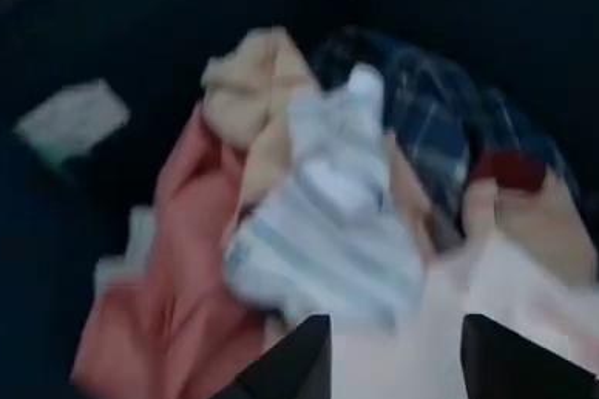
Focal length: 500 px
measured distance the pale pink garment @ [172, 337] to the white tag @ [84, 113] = 142 mm
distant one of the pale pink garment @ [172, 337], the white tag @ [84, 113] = the white tag
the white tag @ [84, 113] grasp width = 33 mm
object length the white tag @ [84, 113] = 51 mm
